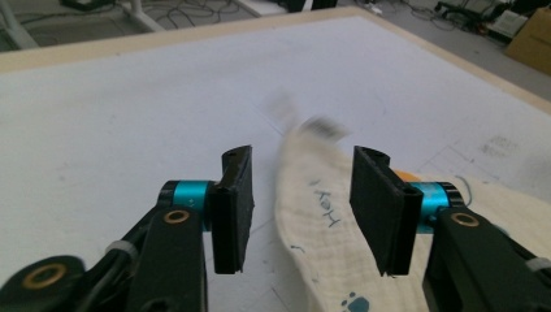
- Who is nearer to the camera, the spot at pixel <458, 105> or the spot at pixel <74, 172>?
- That's the spot at pixel <74, 172>.
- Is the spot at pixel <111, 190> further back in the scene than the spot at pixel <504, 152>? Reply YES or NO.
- NO
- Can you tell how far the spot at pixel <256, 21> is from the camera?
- I'd say 41.1 centimetres.
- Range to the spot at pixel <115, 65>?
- About 26.5 centimetres from the camera.
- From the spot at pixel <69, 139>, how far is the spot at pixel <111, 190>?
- The distance is about 5.7 centimetres.
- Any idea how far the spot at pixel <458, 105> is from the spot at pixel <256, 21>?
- Around 28.9 centimetres.
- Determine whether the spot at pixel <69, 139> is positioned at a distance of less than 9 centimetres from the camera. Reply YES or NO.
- NO
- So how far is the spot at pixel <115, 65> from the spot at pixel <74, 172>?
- Best guess: 13.1 centimetres.
